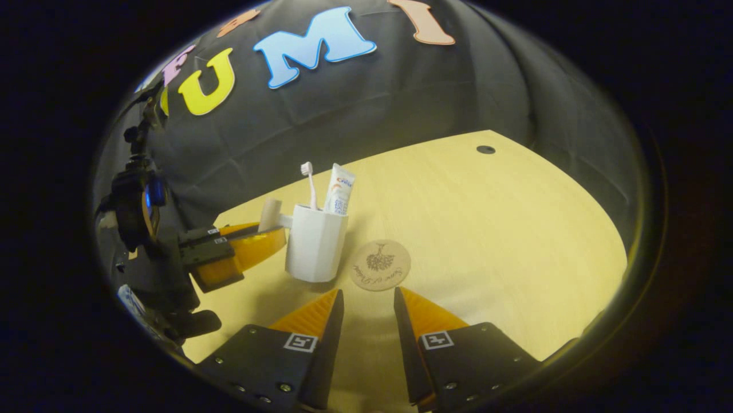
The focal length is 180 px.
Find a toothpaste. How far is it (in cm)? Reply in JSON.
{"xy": [334, 205], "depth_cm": 22.6}
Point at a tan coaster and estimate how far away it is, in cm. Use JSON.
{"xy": [380, 260], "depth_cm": 26.8}
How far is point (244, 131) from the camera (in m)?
0.48
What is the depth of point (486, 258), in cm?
21.8
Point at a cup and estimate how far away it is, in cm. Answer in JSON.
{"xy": [319, 227], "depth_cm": 20.5}
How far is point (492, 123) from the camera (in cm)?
49.5
